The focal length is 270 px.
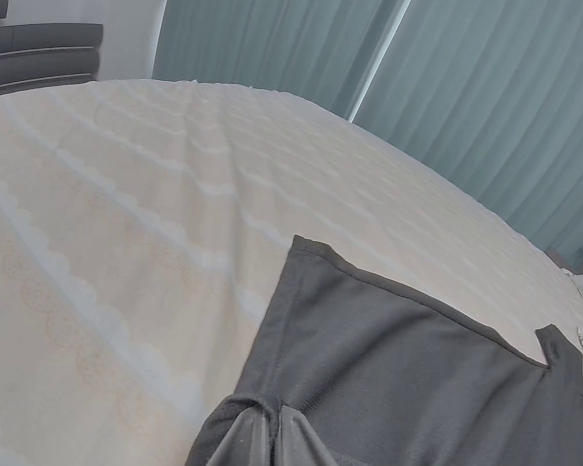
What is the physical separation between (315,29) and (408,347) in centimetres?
171.0

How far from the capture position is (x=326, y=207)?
31.5cm

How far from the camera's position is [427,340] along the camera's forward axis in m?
0.18

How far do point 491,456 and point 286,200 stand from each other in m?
0.28

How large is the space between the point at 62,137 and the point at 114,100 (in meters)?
0.18

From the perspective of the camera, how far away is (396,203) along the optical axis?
1.467 feet

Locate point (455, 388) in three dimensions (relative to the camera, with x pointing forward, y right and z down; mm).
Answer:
(150, 117, 103)

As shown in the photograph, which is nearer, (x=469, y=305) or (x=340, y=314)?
(x=340, y=314)

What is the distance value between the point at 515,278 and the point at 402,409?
52.5 cm

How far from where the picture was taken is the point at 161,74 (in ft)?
5.98

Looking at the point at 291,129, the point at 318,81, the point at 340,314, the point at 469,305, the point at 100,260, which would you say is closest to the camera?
the point at 100,260

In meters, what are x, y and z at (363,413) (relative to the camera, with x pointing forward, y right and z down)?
(0.117, 0.039, 0.091)

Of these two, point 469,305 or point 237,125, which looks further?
point 237,125

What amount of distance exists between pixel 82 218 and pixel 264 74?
1723mm

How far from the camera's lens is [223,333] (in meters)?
0.13

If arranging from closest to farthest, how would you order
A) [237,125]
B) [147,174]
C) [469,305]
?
1. [147,174]
2. [469,305]
3. [237,125]

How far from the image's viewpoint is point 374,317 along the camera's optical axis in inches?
7.06

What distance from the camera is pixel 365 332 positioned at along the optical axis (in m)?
0.16

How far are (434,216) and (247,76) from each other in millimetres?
1588

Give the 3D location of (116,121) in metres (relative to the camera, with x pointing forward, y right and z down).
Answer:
(0.320, -0.238, -0.164)

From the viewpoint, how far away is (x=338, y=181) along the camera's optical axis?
40.7 centimetres

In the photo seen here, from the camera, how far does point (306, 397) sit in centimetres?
11.1

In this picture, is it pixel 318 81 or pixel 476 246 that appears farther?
pixel 318 81
